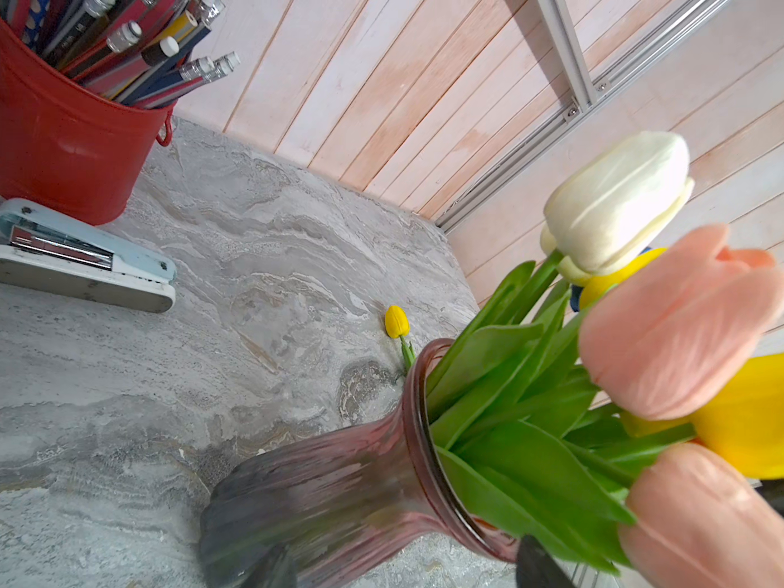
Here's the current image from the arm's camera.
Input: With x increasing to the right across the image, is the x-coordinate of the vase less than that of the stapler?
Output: no
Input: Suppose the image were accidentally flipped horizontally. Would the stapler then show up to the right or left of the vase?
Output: right
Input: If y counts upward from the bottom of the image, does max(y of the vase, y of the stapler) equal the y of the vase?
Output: no
